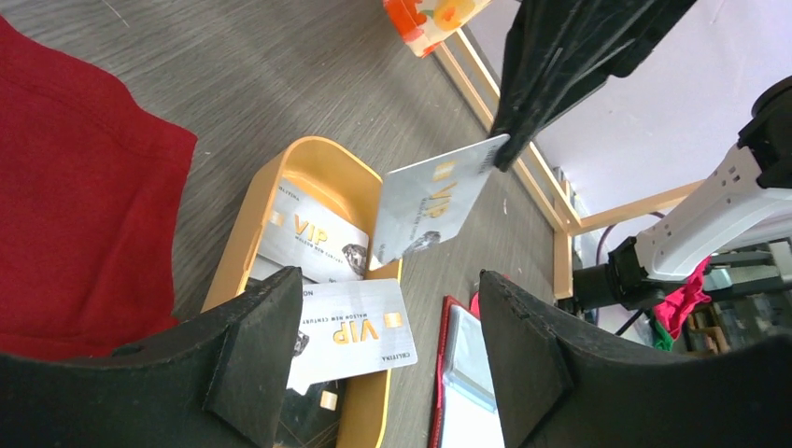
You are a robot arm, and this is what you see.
After a quarter turn to the right, which edge would the red cloth located at x=94, y=165 be closer to, the bottom or top? top
In a 1x2 grid whose cells are indexed by increasing x, which cell contains the red cloth located at x=94, y=165, column 1 or column 0? column 0
